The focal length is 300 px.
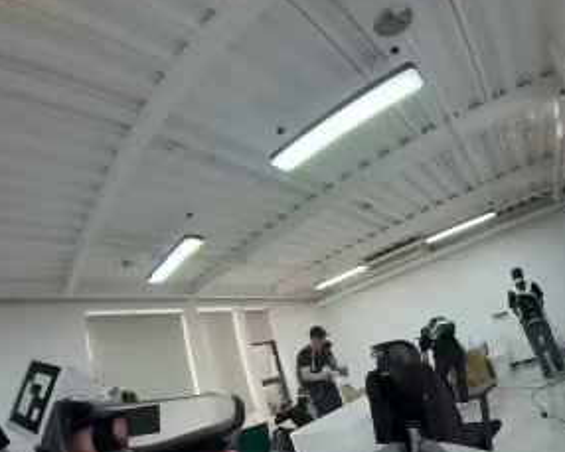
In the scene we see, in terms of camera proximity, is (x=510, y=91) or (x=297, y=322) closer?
(x=510, y=91)

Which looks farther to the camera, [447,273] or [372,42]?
[447,273]

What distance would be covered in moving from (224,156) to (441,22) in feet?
6.60

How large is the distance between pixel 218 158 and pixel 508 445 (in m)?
3.61

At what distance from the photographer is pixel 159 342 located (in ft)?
15.56

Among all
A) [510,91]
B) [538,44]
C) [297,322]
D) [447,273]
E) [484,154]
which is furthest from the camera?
[297,322]

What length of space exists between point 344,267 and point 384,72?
10.696 ft

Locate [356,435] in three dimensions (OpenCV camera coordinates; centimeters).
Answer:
(51.1, 179.9, 215.3)

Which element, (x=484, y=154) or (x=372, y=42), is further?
(x=484, y=154)

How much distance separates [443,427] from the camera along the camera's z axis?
43.79 inches

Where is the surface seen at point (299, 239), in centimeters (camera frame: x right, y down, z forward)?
(23.8, 19.8, 452.6)

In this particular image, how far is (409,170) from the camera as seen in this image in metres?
3.25

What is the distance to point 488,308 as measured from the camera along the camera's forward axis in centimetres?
351.4

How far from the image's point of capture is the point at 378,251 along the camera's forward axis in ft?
15.15

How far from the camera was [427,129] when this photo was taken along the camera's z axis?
2711 mm

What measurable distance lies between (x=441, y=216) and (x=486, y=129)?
1.82 meters

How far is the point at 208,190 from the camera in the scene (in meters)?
3.25

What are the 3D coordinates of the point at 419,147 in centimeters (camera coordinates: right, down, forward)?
(130.7, -85.2, 282.0)

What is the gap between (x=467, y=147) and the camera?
2.78m

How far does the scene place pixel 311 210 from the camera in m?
3.73

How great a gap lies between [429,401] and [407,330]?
10.354ft

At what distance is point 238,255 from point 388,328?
2.52 metres

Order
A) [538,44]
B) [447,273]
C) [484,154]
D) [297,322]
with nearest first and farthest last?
[538,44], [484,154], [447,273], [297,322]
